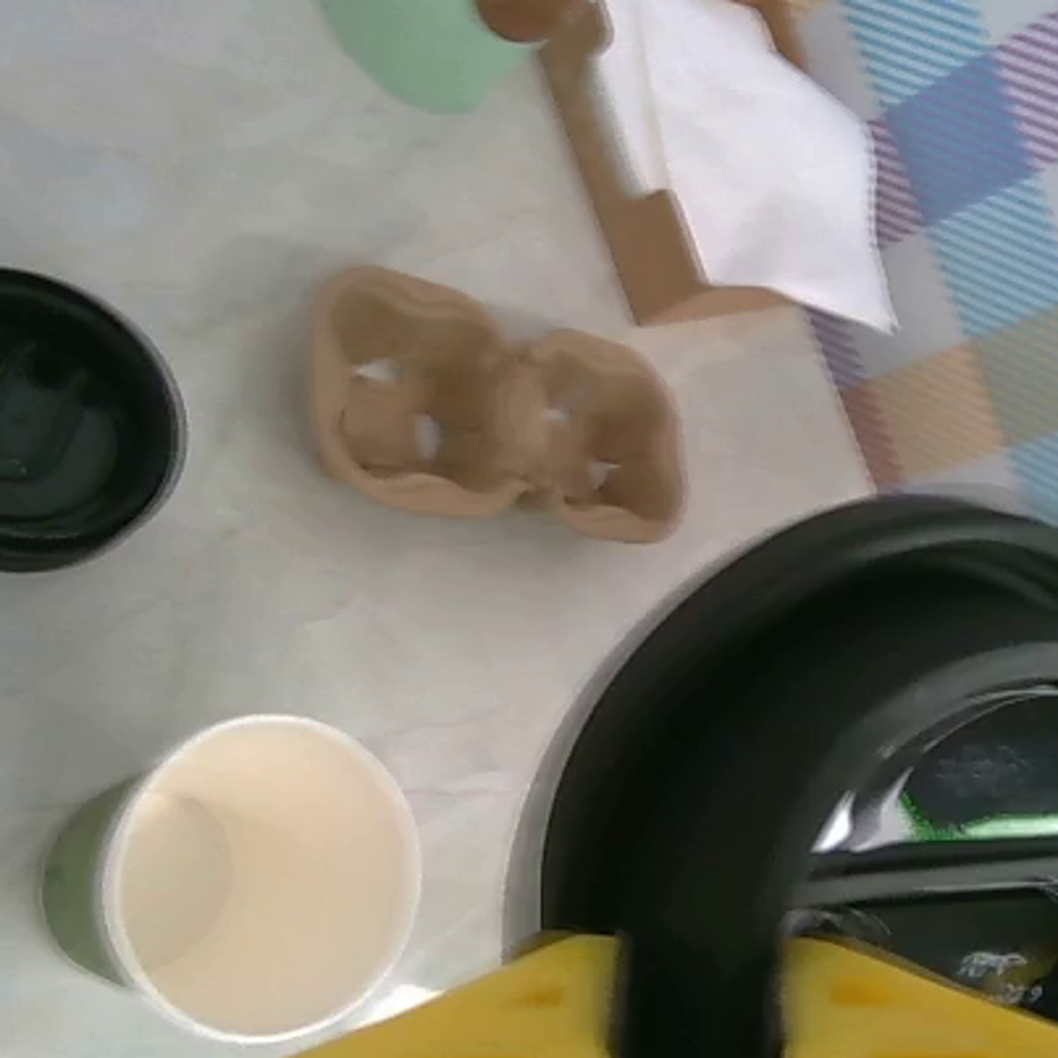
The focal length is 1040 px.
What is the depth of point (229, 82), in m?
0.444
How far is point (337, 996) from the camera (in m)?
0.290
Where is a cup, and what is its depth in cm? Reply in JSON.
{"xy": [234, 886], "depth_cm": 37.6}
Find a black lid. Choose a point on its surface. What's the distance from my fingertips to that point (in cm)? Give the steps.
Where the fingertips would meet: at (692, 992), depth ≈ 9.3 cm
Black lid: at (19, 413), depth ≈ 32.6 cm
Forward = object depth - fingertip depth = 32.6 - 9.3 = 23.3 cm
Right of the fingertips ≈ -21.3 cm
Down from the fingertips ≈ -9.5 cm
Distance = √(forward² + right² + down²) = √(23.3² + (-21.3)² + (-9.5)²) = 33.0 cm
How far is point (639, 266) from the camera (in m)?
0.597
